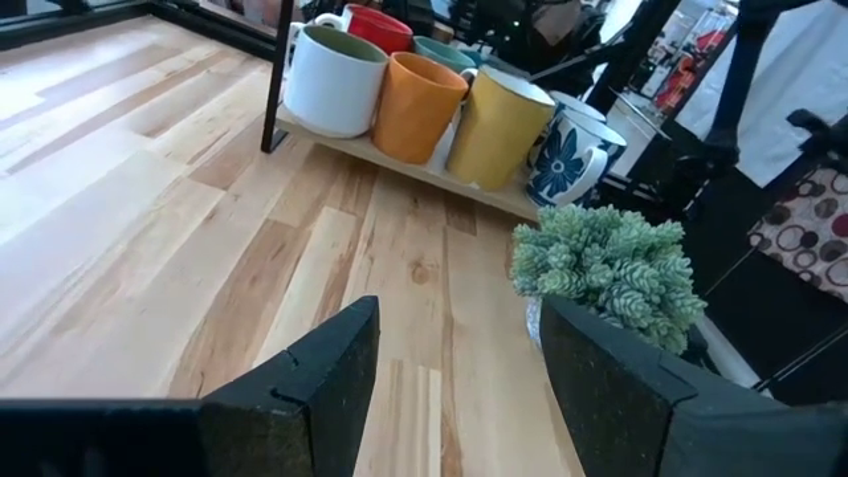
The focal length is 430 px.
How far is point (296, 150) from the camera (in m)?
0.514
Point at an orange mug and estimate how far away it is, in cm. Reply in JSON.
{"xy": [422, 92], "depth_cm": 43.1}
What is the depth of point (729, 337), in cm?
228.9
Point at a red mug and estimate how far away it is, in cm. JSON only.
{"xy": [363, 21], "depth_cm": 50.4}
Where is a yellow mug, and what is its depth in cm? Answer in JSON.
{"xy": [508, 110], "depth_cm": 44.3}
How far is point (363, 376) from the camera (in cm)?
8.8
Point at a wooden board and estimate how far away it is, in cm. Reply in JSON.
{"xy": [508, 199], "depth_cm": 51.6}
